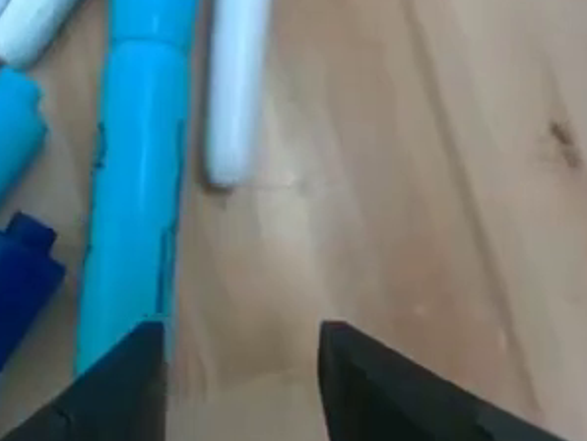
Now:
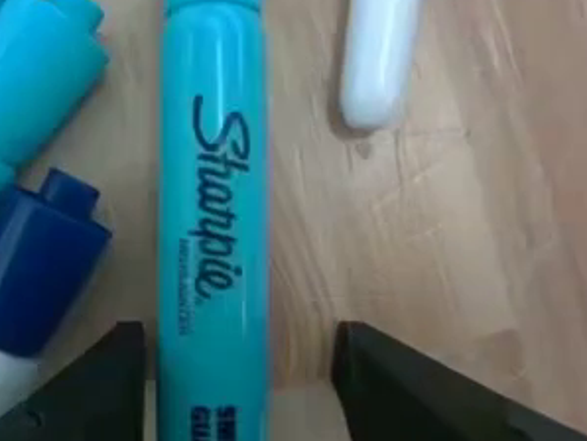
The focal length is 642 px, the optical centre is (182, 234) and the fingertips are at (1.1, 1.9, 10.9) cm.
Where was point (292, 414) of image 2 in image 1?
[182, 422]
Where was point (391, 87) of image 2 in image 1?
[244, 148]
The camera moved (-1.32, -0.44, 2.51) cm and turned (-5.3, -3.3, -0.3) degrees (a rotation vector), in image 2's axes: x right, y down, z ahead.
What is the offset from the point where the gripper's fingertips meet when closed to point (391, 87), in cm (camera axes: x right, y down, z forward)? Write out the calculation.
In image 1: (244, 148)
Lens distortion: small
Without the rotation = (244, 148) rotated by (5.3, 3.3, 0.3) degrees = (284, 86)
Parallax in x = 284 - 391 = -107 px
Pixels from centre = 284 - 182 = 102 px
Depth = (focal length * move right - pixels from centre * move ahead) / parallax = (642 * (-1.32) - 102 * 2.51) / (-107) = (-847.44 - 256.02) / (-107) = -1103.46 / (-107) = 10.3 cm
Right of the camera = (x - centre x) * depth / focal length = (391 - 182) * 10.3 / 642 = 3.4 cm
Down from the camera = (y - centre y) * depth / focal length = (87 - 234) * 10.3 / 642 = -2.4 cm
Offset = (right, down, depth) - fingertips = (3.4, -2.4, 10.3) - (1.1, 1.9, 10.9) = (2.3, -4.3, -0.6) cm
Is that point where the fingertips would close? no
